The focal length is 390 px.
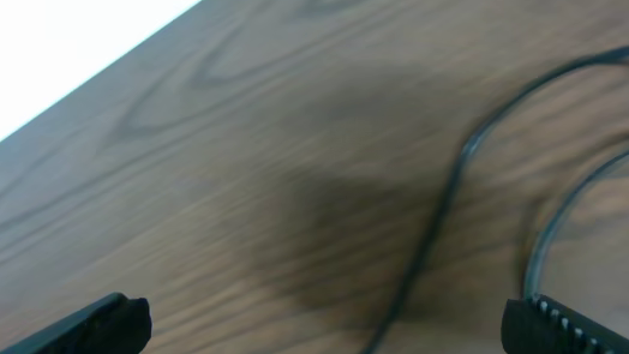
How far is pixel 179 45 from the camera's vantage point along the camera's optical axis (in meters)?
0.370

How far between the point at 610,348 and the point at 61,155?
0.426 metres

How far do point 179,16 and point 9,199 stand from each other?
24.1cm

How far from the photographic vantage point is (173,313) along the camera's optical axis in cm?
25.7

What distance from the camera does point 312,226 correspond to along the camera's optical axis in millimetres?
241

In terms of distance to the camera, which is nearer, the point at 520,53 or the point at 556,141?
the point at 556,141

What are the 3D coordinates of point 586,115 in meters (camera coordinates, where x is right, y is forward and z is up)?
(0.145, 0.202, 0.033)

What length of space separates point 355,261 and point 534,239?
0.094 meters

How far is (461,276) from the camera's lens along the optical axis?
0.196 meters

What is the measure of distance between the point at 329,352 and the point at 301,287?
3.9 centimetres

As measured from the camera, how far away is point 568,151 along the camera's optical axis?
0.651ft

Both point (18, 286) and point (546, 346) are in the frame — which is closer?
point (546, 346)

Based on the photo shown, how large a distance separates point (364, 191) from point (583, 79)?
0.138 metres

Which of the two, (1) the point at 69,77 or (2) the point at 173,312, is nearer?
(2) the point at 173,312

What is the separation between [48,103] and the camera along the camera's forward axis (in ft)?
1.374

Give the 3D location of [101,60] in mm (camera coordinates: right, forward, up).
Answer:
(-216, 401, 118)

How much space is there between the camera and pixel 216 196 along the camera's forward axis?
0.280m

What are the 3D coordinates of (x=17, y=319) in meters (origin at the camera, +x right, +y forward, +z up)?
(-0.234, 0.312, -0.113)

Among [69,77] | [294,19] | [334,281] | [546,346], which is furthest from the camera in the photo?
[69,77]

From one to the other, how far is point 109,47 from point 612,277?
0.443 m

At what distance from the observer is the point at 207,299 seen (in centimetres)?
25.1

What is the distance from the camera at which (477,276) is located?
0.193 metres

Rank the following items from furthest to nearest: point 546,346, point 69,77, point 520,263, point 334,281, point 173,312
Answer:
1. point 69,77
2. point 173,312
3. point 334,281
4. point 520,263
5. point 546,346
